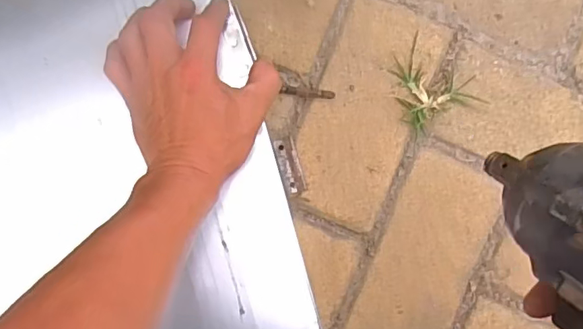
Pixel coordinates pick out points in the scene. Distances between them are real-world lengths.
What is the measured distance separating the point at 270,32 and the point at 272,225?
0.160m

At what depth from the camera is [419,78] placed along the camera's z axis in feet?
1.454

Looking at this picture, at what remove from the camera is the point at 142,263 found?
28.9 centimetres

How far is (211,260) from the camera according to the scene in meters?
0.411

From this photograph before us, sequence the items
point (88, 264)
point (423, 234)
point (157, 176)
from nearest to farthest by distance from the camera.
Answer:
point (88, 264)
point (157, 176)
point (423, 234)

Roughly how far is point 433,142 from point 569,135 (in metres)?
0.119

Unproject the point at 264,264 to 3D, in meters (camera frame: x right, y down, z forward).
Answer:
(-0.021, 0.079, 0.415)

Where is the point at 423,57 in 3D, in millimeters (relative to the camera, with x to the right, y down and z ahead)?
(113, -91, 446)

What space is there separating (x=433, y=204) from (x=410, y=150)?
0.052 metres

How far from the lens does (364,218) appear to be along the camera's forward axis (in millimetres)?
445

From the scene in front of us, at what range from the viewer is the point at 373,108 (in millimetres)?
442

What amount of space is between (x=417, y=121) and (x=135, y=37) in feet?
0.771

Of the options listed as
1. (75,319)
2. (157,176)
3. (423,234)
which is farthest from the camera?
(423,234)

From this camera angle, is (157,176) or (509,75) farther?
(509,75)

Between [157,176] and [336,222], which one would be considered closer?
[157,176]

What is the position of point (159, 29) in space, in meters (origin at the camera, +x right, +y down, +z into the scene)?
(-0.093, -0.096, 0.371)

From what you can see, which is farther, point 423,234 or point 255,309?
point 423,234

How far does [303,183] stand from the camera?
0.438 meters

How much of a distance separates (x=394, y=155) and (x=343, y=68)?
0.086m

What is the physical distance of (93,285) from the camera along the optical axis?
0.265 meters

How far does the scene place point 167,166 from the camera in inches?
14.12

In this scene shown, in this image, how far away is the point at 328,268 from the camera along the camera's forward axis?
441 mm

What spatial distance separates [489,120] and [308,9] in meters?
0.183
